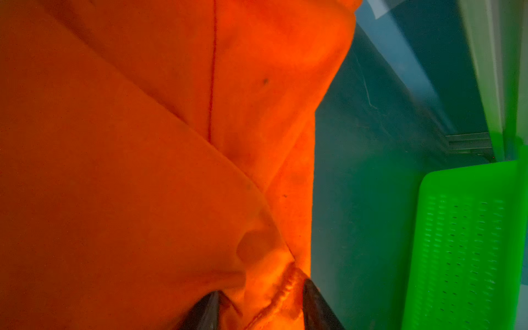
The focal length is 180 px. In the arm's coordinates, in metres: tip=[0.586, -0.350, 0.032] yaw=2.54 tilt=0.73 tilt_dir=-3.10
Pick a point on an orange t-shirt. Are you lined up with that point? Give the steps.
Orange t-shirt: at (160, 100)
Spot straight below the gripper: (245, 261)
Gap right in the picture ≈ -0.042 m
Gap up in the picture ≈ 0.078 m
Picture right, in the arm's axes = (cos(yaw), sin(yaw)) = (cos(2.54), sin(2.54)) = (-0.824, 0.566)
Picture up, in the arm's axes = (-sin(yaw), cos(yaw)) = (-0.566, -0.824)
Move = gap right × picture right + gap up × picture up = -0.042 × (-0.824, 0.566) + 0.078 × (-0.566, -0.824) = (-0.010, -0.088) m
New position = tip + move = (0.586, -0.350) + (-0.010, -0.088) = (0.576, -0.438) m
Distance to move = √((-0.010)² + (-0.088)²) = 0.089 m
Lined up (within 0.02 m)? 0.089 ≥ 0.02, so no
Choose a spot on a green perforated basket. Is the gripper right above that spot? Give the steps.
Green perforated basket: at (472, 213)
Spot straight below the gripper: (245, 261)
Gap right in the picture ≈ 0.288 m
Gap up in the picture ≈ -0.010 m (measured parallel to the ground, though from here the point appears above the landing spot)
Picture right, in the arm's axes = (cos(yaw), sin(yaw)) = (cos(2.54), sin(2.54)) = (-0.824, 0.566)
Picture up, in the arm's axes = (-sin(yaw), cos(yaw)) = (-0.566, -0.824)
Move = gap right × picture right + gap up × picture up = 0.288 × (-0.824, 0.566) + (-0.010) × (-0.566, -0.824) = (-0.232, 0.171) m
New position = tip + move = (0.586, -0.350) + (-0.232, 0.171) = (0.354, -0.179) m
Distance to move = √((-0.232)² + 0.171²) = 0.288 m
Lined up (within 0.02 m)? 0.288 ≥ 0.02, so no
